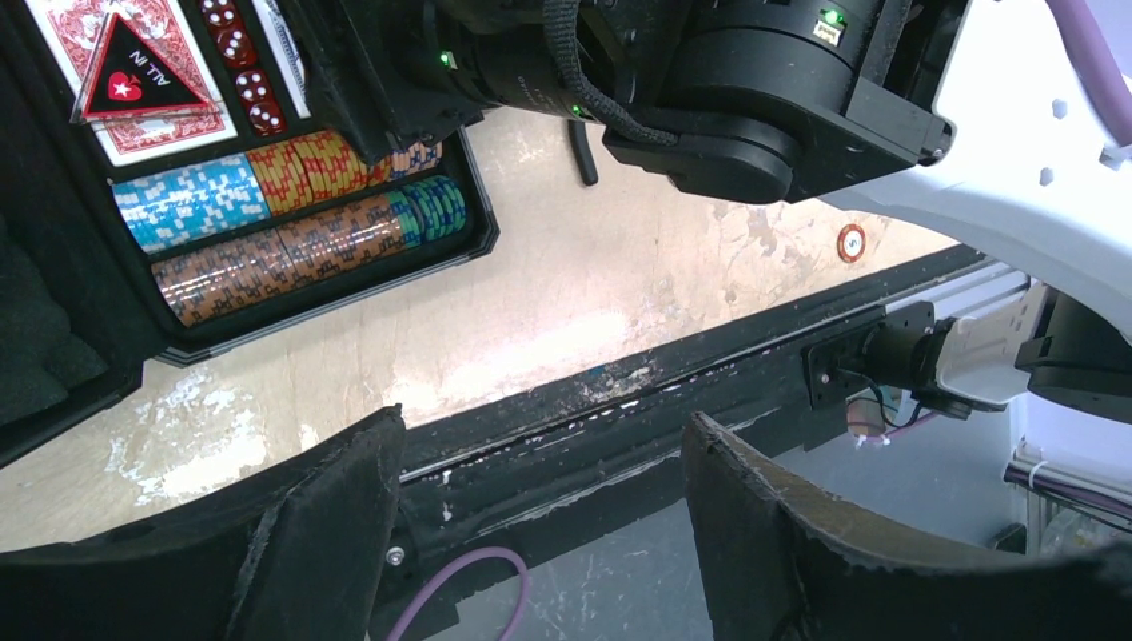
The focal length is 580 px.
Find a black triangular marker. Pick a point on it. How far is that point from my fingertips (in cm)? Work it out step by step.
Where the fingertips would meet: at (543, 420), depth ≈ 14.8 cm
Black triangular marker: at (139, 87), depth ≈ 30.6 cm
Forward = object depth - fingertip depth = 30.6 - 14.8 = 15.8 cm
Right of the fingertips ≈ -22.7 cm
Down from the fingertips ≈ -15.3 cm
Distance = √(forward² + right² + down²) = √(15.8² + (-22.7)² + (-15.3)²) = 31.6 cm
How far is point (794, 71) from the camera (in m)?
0.140
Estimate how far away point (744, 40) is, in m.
0.143
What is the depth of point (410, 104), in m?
0.254
